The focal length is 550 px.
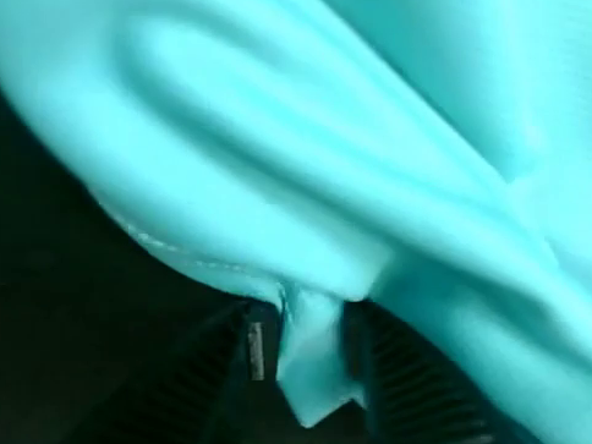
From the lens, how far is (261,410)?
0.13m

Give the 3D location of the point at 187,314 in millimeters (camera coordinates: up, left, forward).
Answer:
(-19, 23, 116)

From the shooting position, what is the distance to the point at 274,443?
0.14 meters

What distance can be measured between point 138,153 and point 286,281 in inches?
1.49

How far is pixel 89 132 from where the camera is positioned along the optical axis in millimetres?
88

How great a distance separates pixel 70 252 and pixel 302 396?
0.06m

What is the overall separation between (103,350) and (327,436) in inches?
2.27

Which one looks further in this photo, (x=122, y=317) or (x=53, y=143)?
(x=122, y=317)

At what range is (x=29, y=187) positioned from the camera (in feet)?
0.33

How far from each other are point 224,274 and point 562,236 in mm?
69

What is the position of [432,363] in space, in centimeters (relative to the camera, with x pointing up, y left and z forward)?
(-2.6, -2.5, 10.0)

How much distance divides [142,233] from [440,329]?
63 mm

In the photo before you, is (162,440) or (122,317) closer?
(162,440)

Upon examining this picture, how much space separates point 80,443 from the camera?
0.09 meters

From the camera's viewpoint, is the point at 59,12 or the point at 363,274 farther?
the point at 363,274

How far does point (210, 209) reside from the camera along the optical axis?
9.8cm

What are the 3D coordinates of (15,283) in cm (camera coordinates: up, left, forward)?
(-1.3, 5.8, 11.6)

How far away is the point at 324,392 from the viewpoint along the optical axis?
120 mm

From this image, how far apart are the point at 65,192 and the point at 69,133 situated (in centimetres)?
1.6

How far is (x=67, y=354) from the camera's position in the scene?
12.9cm

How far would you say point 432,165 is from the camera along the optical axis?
0.10 m
